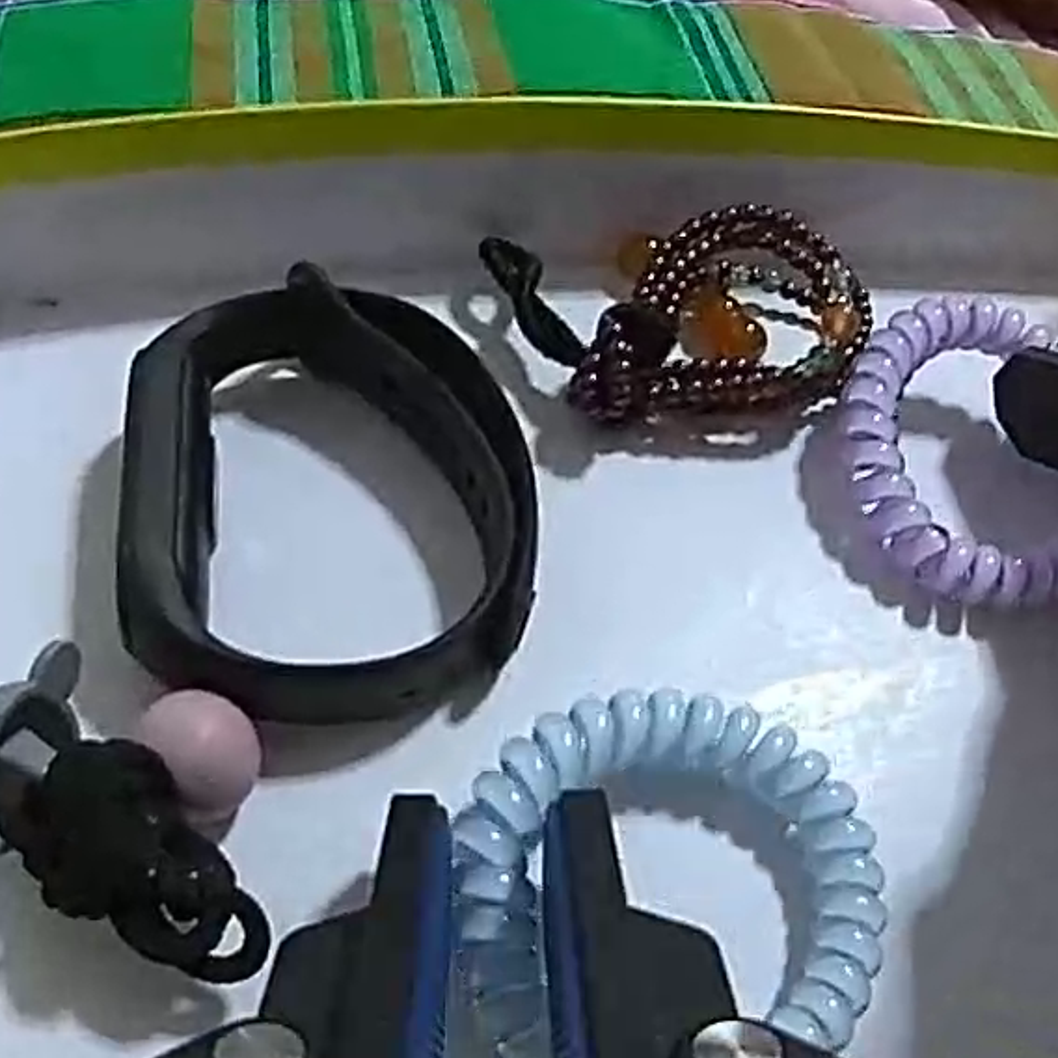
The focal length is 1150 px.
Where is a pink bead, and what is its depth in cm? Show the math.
Pixel: (202, 734)
Edges: (168, 694), (244, 800)
Size in pixels = sqrt((244 - 168)^2 + (800 - 694)^2) = 130 px
True size ≈ 1.5 cm
Depth = focal length * true size / size in pixels = 1150 * 1.5 / 130 = 13.3 cm
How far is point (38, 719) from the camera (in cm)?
11.7
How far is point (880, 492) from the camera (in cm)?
16.6
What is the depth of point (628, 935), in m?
0.097
